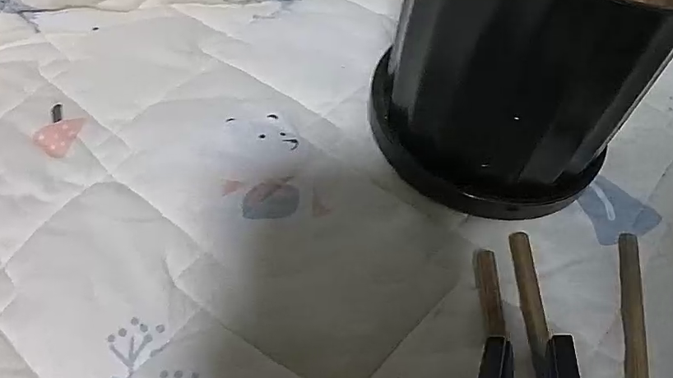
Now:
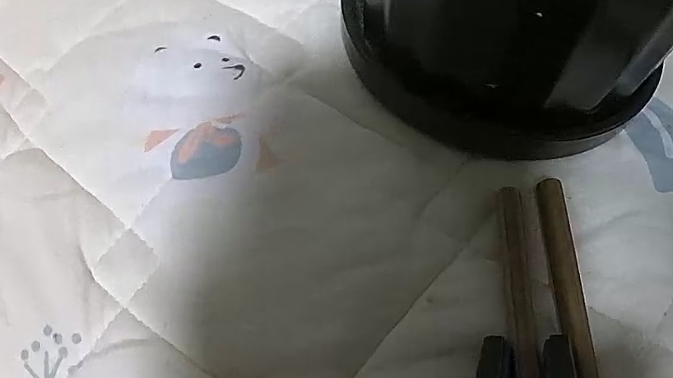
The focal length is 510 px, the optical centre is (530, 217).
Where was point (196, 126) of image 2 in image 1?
[262, 181]
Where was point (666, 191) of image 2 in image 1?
[607, 244]
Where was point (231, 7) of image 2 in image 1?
[283, 93]
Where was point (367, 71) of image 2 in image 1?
[392, 152]
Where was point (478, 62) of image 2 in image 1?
[474, 148]
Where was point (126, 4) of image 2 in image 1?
[194, 78]
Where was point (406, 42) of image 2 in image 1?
[423, 132]
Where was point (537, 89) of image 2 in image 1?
[513, 168]
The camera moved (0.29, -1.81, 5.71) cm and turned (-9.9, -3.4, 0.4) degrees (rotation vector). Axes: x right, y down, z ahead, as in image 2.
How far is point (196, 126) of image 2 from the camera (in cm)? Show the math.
In image 1: (262, 181)
Lens distortion: too large to triangulate
Depth by eye ≈ 12.3 cm
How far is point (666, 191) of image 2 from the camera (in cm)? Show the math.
In image 1: (607, 244)
Lens distortion: small
With the camera's turn undone = (607, 244) rotated by (9.9, 3.4, -0.4) degrees = (639, 155)
Parallax in y = 155 − 191 = -36 px
Pixels from centre = 155 − 217 = -62 px
Depth = (focal length × move down − pixels from centre × move ahead) ÷ parallax = (510 × (-1.81) − (-62) × 5.71) ÷ (-36) = (-923.1 − (-354.02)) ÷ (-36) = -569.08 ÷ (-36) = 15.8 cm
